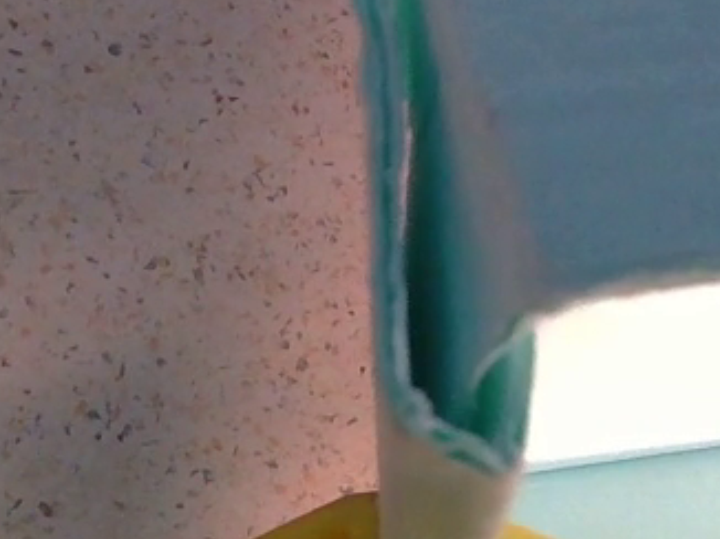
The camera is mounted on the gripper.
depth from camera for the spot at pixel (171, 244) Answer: roughly 8.2 in
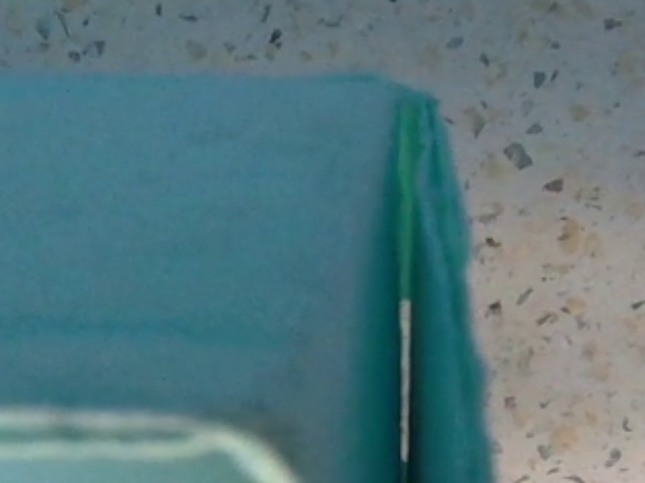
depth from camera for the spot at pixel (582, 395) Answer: roughly 5.1 in
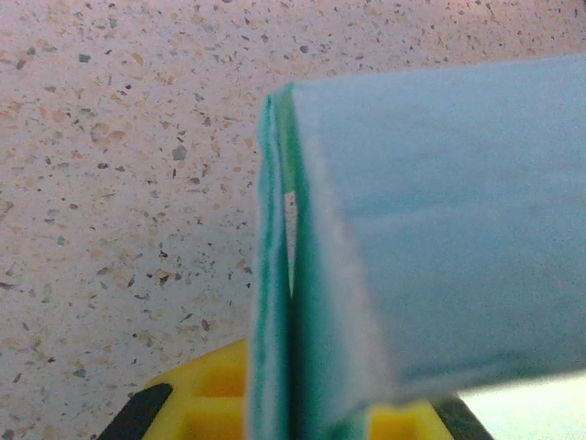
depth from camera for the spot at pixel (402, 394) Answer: roughly 2.5 in
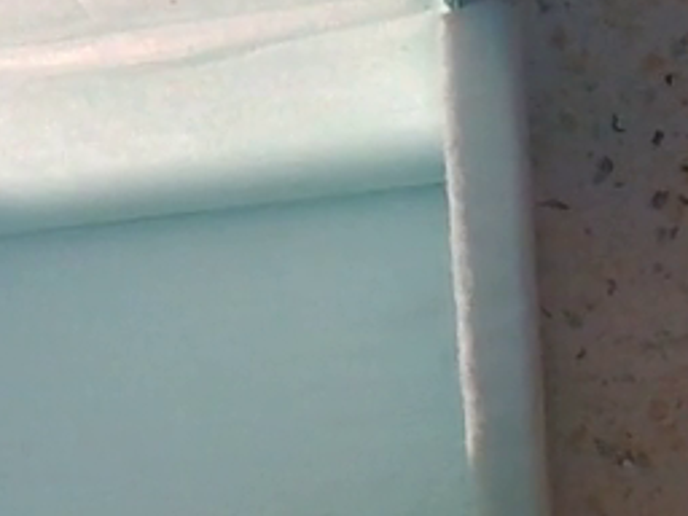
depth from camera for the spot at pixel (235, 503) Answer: roughly 5.0 in
